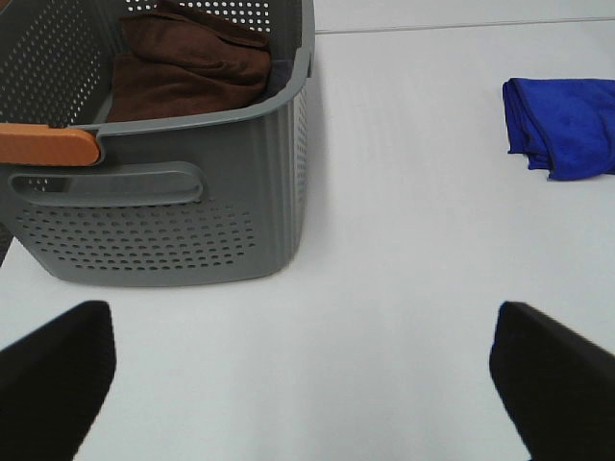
Seen from the camera, the spot at (608,82) lies at a depth of 526 mm.
In camera coordinates, the brown towel at (187,61) has a depth of 519 mm.
The vector from the spot at (472,227) to the brown towel at (187,61) has a length of 343 mm.
Along the camera's viewing axis, the spot at (356,98) is 567 mm out.
Of the spot at (577,226) and the spot at (142,56), the one sitting further away is the spot at (142,56).
Between the spot at (472,227) and the spot at (83,147), the more distant from the lens is the spot at (472,227).
The spot at (134,158) appears at a camera distance of 283 mm.
